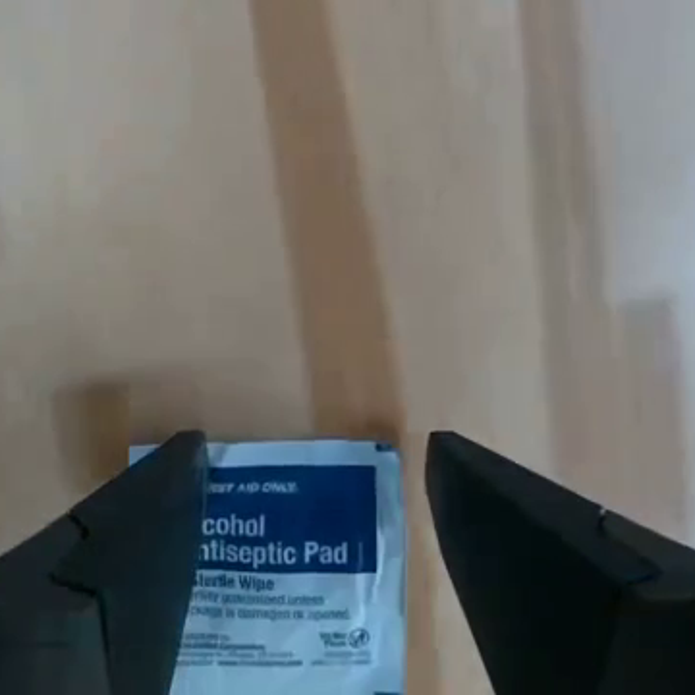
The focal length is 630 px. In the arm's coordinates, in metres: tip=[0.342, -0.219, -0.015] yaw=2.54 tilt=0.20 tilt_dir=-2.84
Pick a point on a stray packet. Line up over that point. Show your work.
Stray packet: pixel (294, 626)
Going straight down, the gripper lands at: (325, 454)
Offset right in the image ≈ -0.009 m
Offset up in the image ≈ -0.019 m
Image right, in the arm's axes = (cos(yaw), sin(yaw)) = (cos(2.54), sin(2.54)) = (-0.824, 0.566)
Image up, in the arm's axes = (-sin(yaw), cos(yaw)) = (-0.566, -0.824)
Move = offset right * image right + offset up * image up = -0.009 * (-0.824, 0.566) + (-0.019) * (-0.566, -0.824) = (0.018, 0.011) m
Target = tip + move = (0.342, -0.219) + (0.018, 0.011) = (0.360, -0.208) m
Distance to move = sqrt(0.018^2 + 0.011^2) = 0.021 m
Already lined up (within 0.02 m)? 0.021 >= 0.02, so no
